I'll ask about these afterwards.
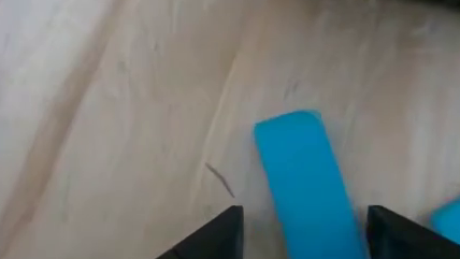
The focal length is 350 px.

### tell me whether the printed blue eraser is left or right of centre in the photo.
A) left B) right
B

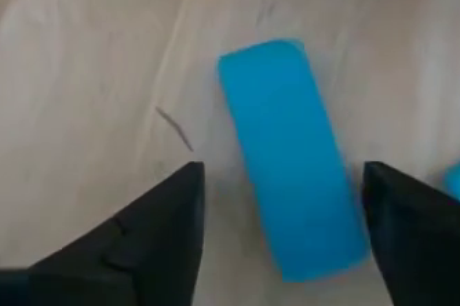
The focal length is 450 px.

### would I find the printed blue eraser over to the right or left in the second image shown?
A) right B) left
A

